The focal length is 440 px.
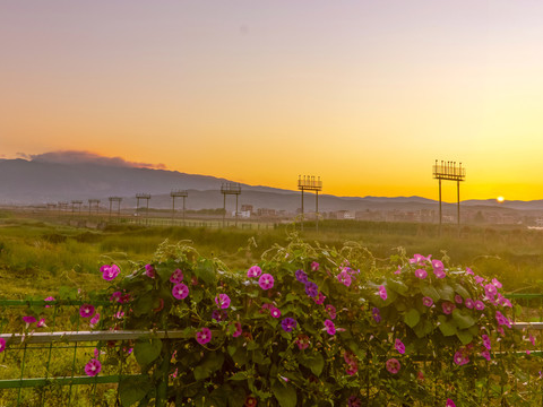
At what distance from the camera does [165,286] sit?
7.60ft

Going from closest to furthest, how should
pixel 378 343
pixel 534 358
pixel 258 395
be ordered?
1. pixel 258 395
2. pixel 378 343
3. pixel 534 358

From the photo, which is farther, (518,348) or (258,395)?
(518,348)

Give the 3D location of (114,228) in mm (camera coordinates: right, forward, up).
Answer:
(-21320, 59057, -3484)

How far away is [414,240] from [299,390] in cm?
3805

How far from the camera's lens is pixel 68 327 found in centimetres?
717

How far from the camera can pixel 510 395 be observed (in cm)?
293

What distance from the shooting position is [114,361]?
7.69 feet

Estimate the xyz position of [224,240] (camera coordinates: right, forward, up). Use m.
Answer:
(-3.84, 35.76, -2.99)

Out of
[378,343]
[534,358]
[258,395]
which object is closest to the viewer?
[258,395]

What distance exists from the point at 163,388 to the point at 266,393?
22.2 inches

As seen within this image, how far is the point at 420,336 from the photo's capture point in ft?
8.55

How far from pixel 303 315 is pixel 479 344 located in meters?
1.16

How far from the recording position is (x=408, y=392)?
2715 millimetres

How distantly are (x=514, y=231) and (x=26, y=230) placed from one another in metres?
53.6

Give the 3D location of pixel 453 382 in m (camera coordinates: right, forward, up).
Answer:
(1.11, 2.81, -1.10)

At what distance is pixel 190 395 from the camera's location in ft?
7.70

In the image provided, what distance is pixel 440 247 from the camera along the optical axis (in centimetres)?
2976

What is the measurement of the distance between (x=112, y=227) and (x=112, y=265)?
61.9 m

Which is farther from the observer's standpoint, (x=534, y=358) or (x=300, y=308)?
(x=534, y=358)

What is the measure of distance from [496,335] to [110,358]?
7.70ft

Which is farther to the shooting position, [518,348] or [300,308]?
[518,348]

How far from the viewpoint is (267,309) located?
2404 millimetres
